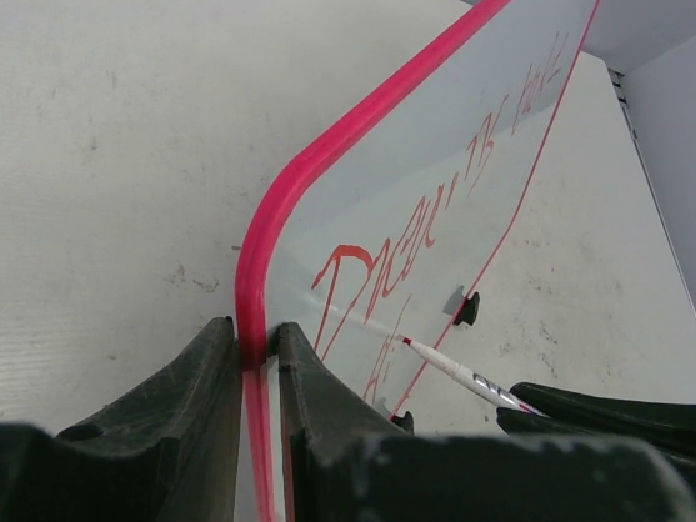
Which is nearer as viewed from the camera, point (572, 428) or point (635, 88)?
point (572, 428)

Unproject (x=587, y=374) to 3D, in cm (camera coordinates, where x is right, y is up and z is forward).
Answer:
(25.7, -12.3, 62.1)

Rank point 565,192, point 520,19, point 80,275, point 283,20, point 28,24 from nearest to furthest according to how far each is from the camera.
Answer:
point 520,19, point 80,275, point 28,24, point 283,20, point 565,192

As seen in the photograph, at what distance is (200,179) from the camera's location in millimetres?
397

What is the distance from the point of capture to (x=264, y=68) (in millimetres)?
472

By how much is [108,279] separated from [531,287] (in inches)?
17.52

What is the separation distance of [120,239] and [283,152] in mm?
165

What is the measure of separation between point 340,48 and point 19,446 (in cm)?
55.9

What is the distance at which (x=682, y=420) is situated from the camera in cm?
28.3

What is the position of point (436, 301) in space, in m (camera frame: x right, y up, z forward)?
(0.057, -0.027, 0.368)

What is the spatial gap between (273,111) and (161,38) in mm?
107

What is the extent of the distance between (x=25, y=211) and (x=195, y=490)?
30.5cm

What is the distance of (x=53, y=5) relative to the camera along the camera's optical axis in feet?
1.20

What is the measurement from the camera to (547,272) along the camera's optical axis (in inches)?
25.06

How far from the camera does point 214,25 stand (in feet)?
1.48

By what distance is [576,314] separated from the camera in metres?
0.65

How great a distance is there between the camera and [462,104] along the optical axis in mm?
214

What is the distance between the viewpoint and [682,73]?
36.38 inches

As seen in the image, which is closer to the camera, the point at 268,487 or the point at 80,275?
the point at 268,487

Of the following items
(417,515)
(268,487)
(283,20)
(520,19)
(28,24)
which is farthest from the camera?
(283,20)

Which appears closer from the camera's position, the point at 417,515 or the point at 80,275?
the point at 417,515

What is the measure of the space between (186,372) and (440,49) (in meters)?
0.12

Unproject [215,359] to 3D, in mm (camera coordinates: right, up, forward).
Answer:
(-27, -20, 107)
